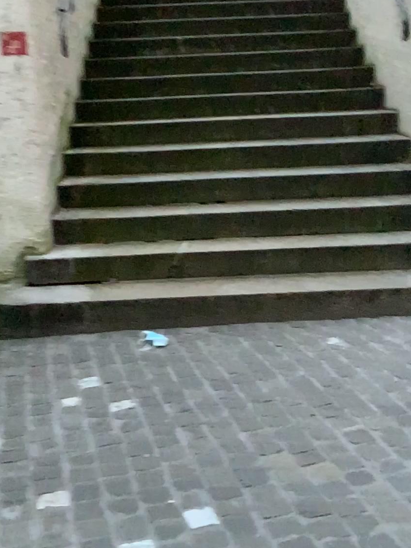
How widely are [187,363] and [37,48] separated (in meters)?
2.12

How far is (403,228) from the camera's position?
4.63 m

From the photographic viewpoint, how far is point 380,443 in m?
2.77

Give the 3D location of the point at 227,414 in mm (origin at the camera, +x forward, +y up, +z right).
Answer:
(3068, -549, 86)

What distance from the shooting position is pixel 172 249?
4.48 metres

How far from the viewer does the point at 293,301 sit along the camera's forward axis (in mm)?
4143

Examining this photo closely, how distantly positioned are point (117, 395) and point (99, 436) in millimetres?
350

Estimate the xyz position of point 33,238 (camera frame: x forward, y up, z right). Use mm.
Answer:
(4448, 203, -989)

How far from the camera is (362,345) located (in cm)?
369

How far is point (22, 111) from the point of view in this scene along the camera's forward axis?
14.3 ft

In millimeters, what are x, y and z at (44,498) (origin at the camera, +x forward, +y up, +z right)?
(2561, -727, -522)

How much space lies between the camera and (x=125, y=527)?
7.81ft

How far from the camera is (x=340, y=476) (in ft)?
8.48

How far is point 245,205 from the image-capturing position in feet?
15.8
